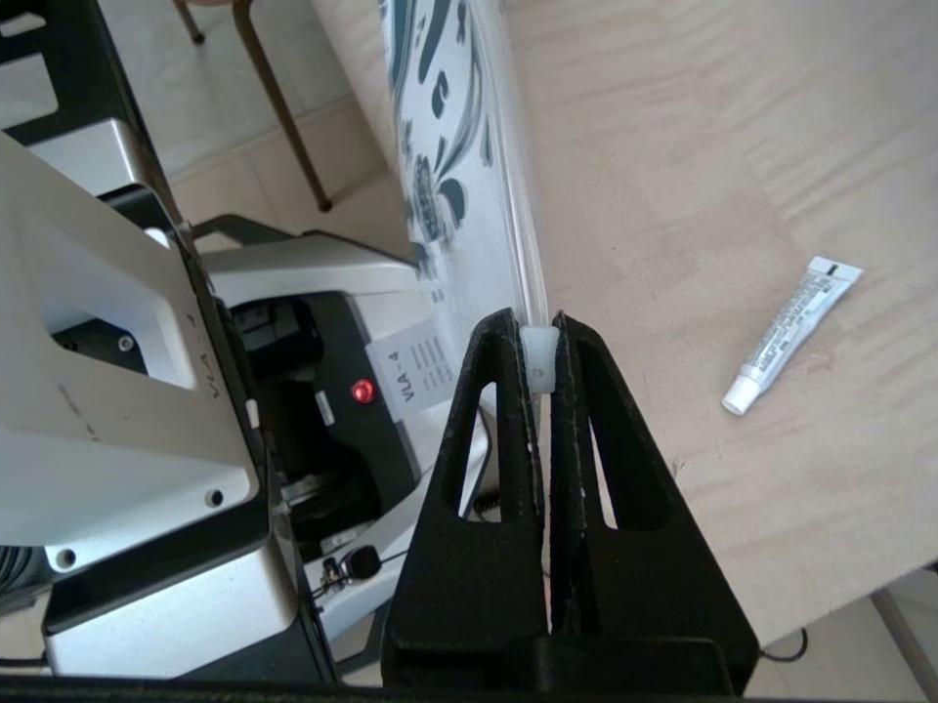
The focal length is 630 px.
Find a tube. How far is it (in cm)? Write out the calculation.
Position in the image: (831, 276)
Edges: (723, 405), (840, 263)
Apparent span = √((840 - 723)² + (405 - 263)²) = 184 px
Actual span ≈ 7.5 cm
Distance = focal length · actual span / apparent span = 630 · 7.5 / 184 = 25.7 cm
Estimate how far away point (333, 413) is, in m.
0.772
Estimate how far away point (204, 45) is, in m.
1.164
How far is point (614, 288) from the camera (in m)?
0.256
